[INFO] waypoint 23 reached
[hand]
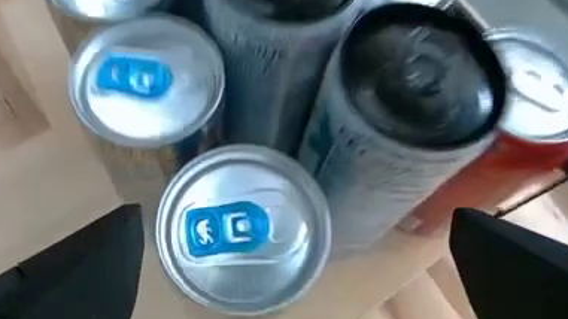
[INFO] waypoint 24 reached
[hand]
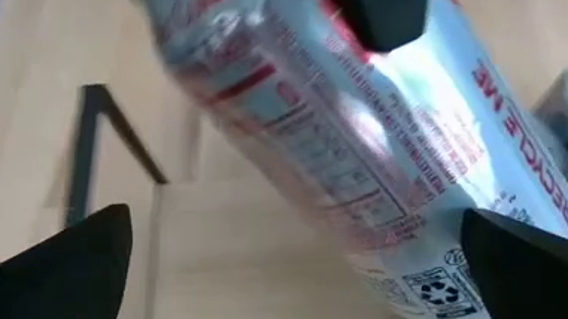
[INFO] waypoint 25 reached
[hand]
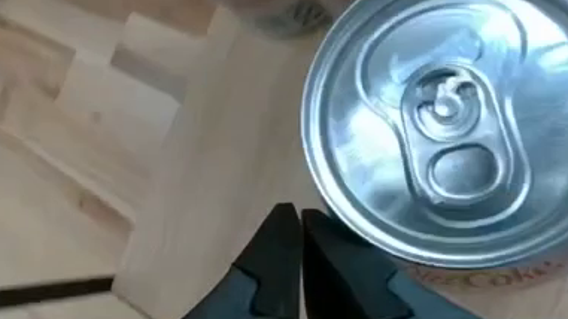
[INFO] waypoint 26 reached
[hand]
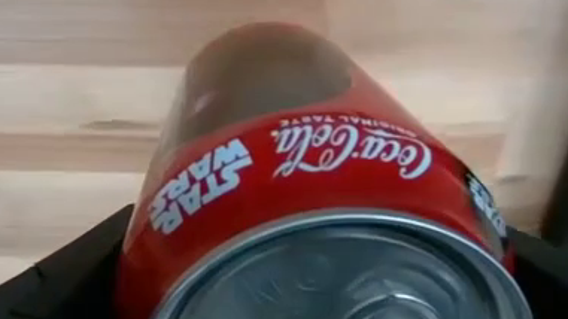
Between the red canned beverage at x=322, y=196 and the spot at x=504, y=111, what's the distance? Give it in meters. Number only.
0.149
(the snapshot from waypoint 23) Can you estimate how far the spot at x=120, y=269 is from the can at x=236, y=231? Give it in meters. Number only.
0.057
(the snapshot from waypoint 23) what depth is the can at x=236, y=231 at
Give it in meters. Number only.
0.143
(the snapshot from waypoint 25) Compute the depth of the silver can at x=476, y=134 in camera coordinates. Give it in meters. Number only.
0.083
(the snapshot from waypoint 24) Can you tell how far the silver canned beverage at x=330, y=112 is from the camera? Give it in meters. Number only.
0.094
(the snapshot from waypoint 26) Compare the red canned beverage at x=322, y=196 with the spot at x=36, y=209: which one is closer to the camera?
red canned beverage at x=322, y=196
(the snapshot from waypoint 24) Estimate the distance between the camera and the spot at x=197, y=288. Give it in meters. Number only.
0.324
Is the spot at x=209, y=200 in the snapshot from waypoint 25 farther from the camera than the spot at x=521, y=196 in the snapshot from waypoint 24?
Yes.
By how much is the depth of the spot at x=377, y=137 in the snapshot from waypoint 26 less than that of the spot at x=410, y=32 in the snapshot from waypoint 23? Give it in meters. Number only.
0.093
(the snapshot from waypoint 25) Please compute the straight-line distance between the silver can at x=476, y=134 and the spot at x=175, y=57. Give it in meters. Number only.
0.276
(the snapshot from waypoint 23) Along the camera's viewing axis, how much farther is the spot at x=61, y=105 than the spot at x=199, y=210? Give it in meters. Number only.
0.205
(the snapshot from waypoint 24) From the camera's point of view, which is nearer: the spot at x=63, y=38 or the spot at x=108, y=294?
spot at x=108, y=294
